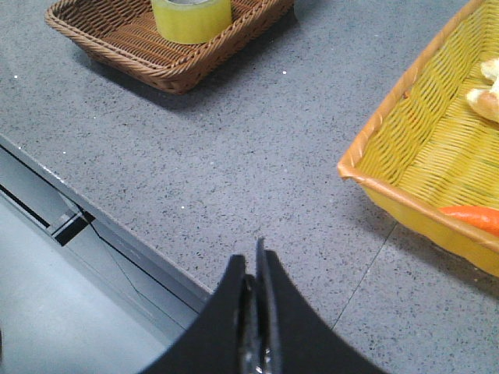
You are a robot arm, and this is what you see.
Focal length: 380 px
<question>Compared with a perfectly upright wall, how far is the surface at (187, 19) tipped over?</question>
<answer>5°</answer>
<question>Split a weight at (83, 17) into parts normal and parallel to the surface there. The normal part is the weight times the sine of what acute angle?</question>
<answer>21°</answer>
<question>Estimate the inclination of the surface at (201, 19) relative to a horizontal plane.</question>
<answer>87°</answer>
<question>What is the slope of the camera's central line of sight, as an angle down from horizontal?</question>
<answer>53°</answer>
